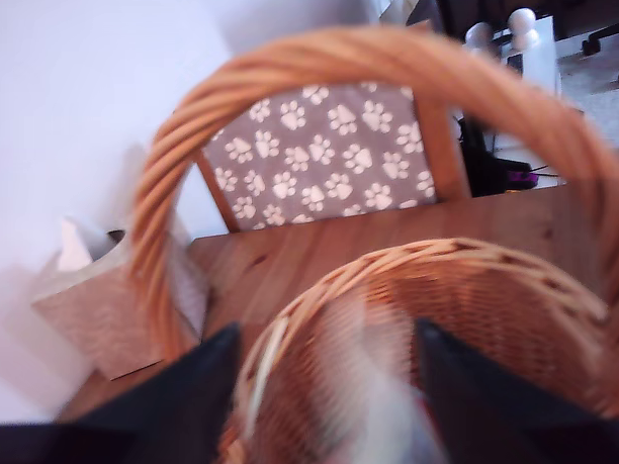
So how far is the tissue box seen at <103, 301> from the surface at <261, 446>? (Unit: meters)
about 0.258 meters
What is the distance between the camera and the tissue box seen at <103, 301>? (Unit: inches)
about 16.8 inches
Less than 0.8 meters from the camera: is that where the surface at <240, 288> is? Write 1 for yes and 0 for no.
1
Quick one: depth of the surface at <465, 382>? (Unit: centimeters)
about 9.6 centimeters
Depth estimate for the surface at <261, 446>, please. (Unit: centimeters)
about 23.4 centimeters
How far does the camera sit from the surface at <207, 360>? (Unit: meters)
about 0.106 meters
